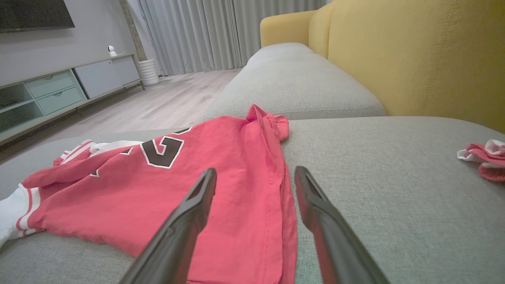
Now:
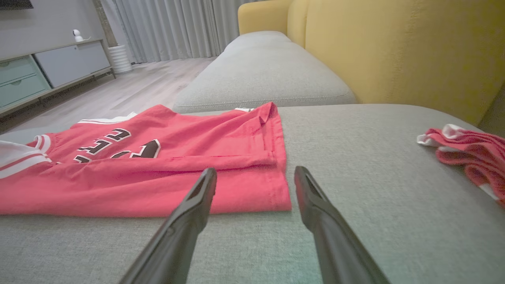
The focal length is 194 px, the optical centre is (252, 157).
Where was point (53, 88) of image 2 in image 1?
[89, 99]
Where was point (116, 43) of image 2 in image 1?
[145, 57]
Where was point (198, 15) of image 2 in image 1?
[222, 29]
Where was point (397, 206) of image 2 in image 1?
[442, 223]
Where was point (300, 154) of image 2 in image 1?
[337, 167]
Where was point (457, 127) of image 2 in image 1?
[500, 143]
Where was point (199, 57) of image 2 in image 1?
[221, 69]
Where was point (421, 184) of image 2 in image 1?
[465, 201]
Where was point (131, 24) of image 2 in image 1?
[160, 39]
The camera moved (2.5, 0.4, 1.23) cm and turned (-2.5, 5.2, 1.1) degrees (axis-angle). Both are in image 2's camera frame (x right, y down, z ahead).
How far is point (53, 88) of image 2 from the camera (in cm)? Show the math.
In image 1: (89, 99)
Lens distortion: too large to triangulate
Estimated depth ≈ 177.3 cm
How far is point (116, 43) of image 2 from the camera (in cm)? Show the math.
In image 1: (145, 57)
Lens distortion: small
With the camera's turn undone = (145, 57) rotated by (2.5, -5.2, -1.1) degrees = (115, 42)
Shift in x = 115 - 116 = -1 px, too small to triangulate
Estimated depth ≈ 268.0 cm
